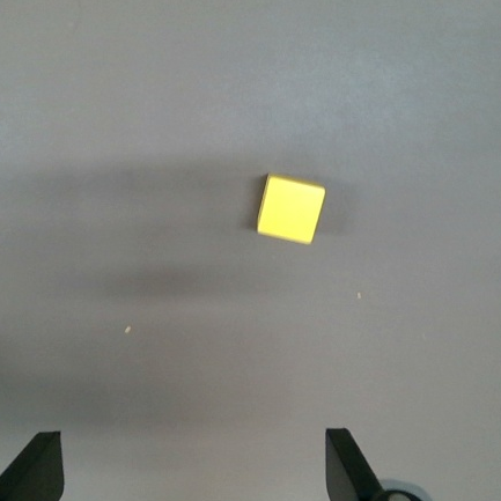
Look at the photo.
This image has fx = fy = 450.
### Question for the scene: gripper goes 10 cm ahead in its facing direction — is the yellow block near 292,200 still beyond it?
yes

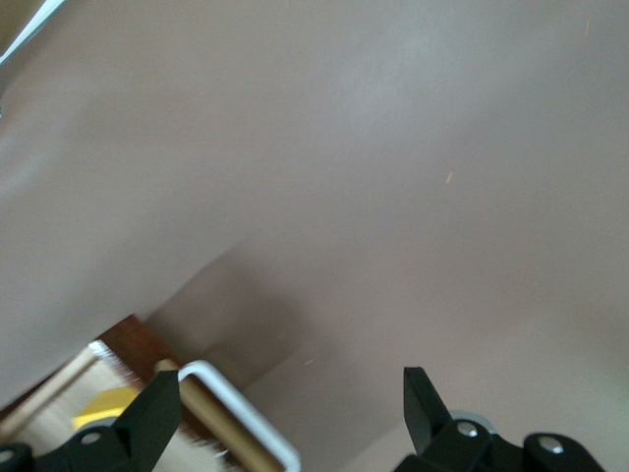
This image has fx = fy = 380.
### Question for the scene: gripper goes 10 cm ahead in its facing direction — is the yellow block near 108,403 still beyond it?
yes

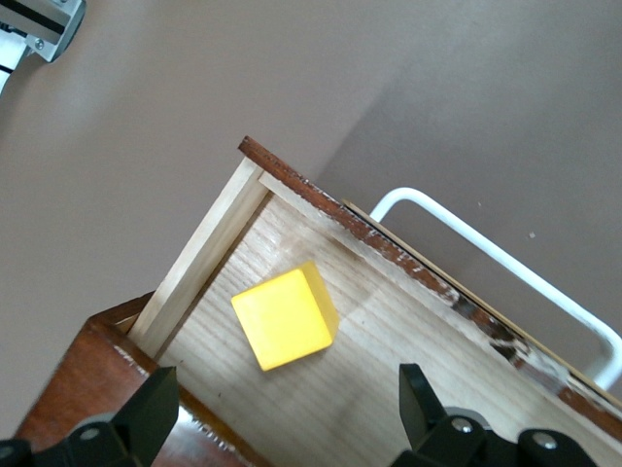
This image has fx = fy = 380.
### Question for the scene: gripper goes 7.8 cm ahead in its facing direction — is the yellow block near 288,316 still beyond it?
no

